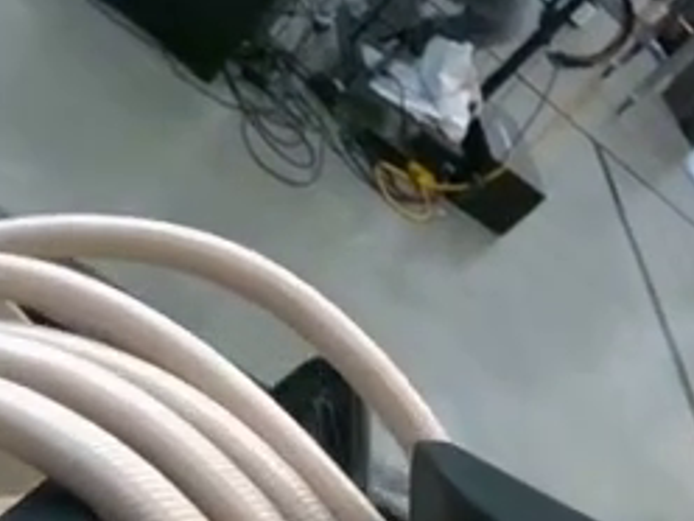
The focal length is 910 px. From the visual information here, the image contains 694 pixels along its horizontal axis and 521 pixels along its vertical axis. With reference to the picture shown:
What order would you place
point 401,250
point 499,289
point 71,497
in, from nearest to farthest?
point 71,497, point 401,250, point 499,289

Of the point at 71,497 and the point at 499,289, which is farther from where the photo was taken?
the point at 499,289

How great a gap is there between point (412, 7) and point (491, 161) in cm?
64.9

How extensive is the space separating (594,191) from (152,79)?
270.5 cm

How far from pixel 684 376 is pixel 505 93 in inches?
51.71

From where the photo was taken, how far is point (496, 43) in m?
3.446

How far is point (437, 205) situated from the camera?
3253 millimetres

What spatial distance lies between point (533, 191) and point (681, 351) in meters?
1.078

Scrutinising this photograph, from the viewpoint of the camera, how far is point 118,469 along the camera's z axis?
0.086m

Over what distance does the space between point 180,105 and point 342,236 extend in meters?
0.588

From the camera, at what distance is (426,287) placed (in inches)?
110.48

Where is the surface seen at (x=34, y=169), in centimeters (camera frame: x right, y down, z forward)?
(-67.2, -19.8, 190.6)

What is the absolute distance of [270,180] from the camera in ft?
8.464

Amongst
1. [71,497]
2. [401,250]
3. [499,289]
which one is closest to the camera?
[71,497]

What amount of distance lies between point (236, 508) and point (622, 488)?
2.921 metres

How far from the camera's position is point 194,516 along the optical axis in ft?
0.286

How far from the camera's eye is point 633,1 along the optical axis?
3263 mm

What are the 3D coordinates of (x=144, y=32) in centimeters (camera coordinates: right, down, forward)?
(-58.4, -65.0, 260.2)

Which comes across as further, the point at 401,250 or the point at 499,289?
the point at 499,289

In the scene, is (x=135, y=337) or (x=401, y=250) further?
(x=401, y=250)

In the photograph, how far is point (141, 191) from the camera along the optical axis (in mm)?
2117

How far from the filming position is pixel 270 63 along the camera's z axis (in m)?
3.062

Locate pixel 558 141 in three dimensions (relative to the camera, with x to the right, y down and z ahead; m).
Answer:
(0.995, -0.565, 4.698)
